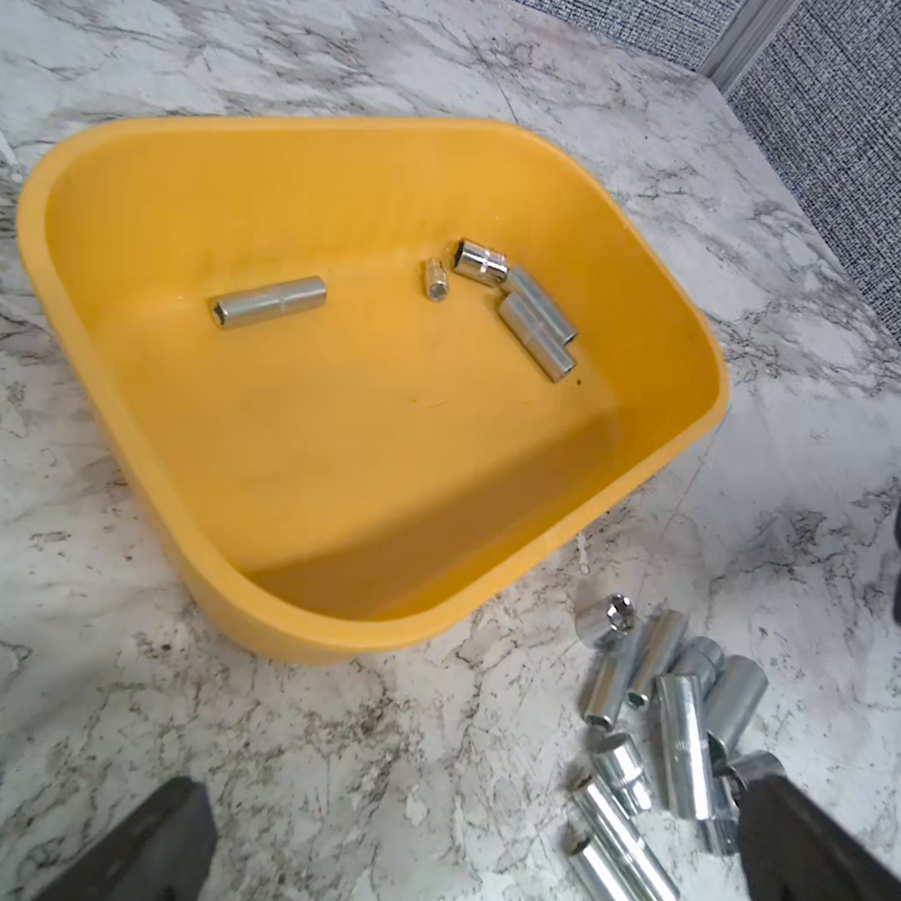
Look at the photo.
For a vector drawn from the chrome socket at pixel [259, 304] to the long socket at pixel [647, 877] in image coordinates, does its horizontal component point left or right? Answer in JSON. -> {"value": "right"}
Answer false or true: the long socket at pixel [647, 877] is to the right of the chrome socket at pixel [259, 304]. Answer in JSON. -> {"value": "true"}
